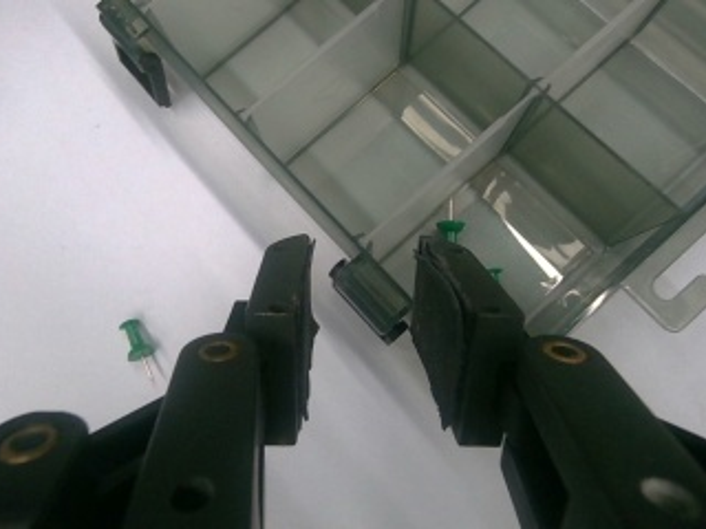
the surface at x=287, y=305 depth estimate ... 7.7 centimetres
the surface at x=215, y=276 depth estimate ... 16.4 centimetres
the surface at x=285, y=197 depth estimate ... 16.8 centimetres
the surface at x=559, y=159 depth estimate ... 14.4 centimetres
